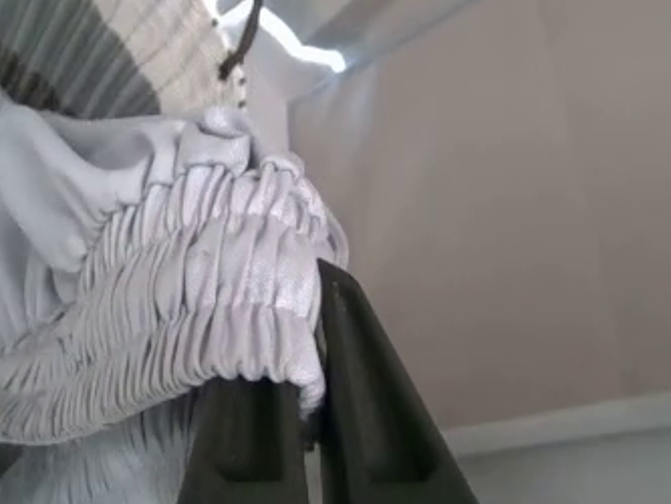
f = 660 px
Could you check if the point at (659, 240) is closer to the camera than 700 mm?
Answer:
no
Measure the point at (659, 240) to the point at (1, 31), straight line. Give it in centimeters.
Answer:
Straight line: 89.5 cm.
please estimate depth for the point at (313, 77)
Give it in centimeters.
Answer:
Depth: 157.8 cm.
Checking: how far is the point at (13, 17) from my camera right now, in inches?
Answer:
Roughly 30.9 in.
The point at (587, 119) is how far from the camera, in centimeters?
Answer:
103.5 cm.
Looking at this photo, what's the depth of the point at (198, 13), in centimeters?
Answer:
About 68.4 cm from the camera.
